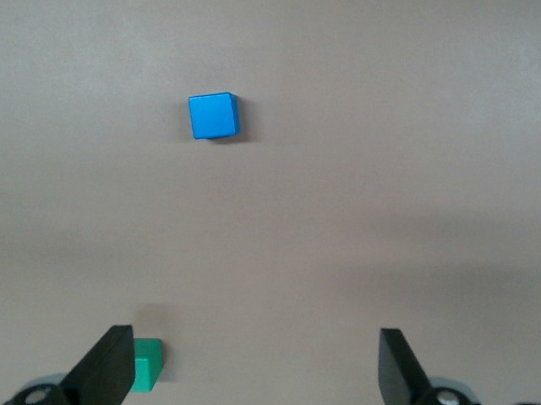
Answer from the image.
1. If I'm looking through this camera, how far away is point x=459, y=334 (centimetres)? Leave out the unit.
57.0
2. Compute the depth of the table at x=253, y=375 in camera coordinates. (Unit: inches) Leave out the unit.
23.7
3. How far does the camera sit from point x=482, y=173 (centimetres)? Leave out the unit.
52.2
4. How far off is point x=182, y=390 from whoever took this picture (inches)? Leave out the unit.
24.1
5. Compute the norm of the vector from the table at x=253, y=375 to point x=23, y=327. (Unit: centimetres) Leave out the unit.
33.2
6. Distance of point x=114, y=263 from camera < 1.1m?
Yep.
